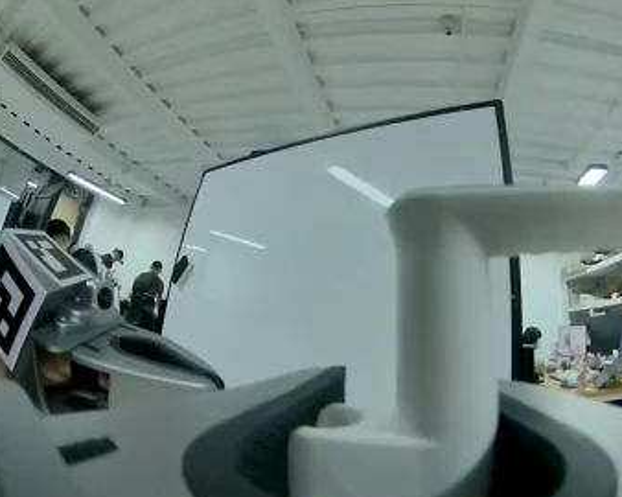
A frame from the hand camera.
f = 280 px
the handle at pixel (435, 310) depth estimate (millimetres):
58
more distant of the point at (573, 13) / the point at (426, 339):
point at (573, 13)
the point at (286, 138) range from camera (millimetres):
3011
farther from lens, the point at (161, 218) or the point at (234, 317):
point at (161, 218)
the point at (324, 282) depth (millimetres):
684
